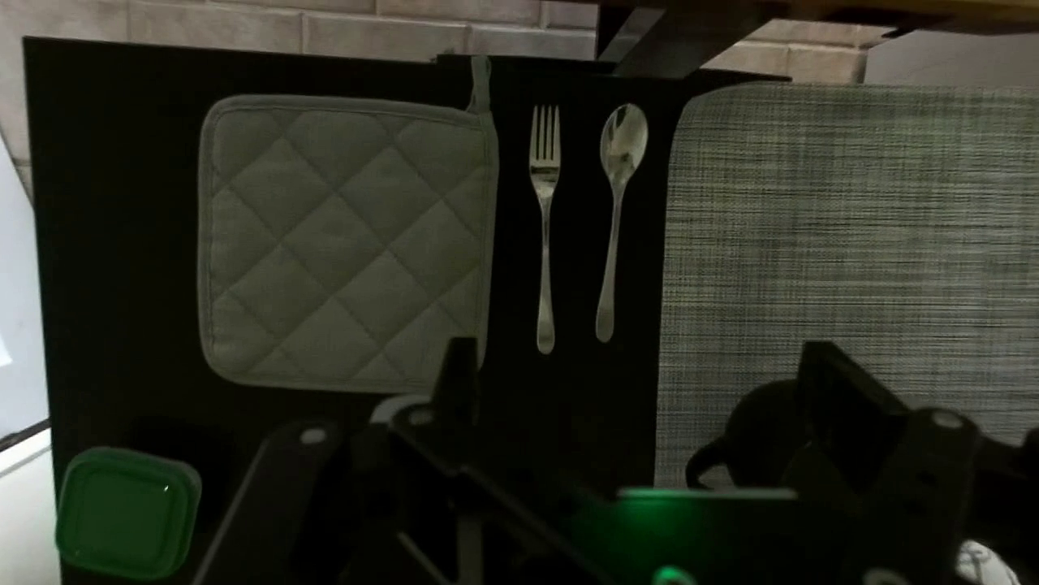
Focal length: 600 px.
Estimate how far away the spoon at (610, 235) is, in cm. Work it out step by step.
Real span ≈ 16.9 cm
Edge pixels: (596, 334), (629, 104)
Span in the image = sqrt((629 - 596)^2 + (334 - 104)^2) = 232 px
Depth = focal length * real span / span in the image = 600 * 16.9 / 232 = 43.7 cm
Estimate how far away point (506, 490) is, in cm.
8.7
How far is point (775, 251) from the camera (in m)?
0.45
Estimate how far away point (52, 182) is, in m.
0.42
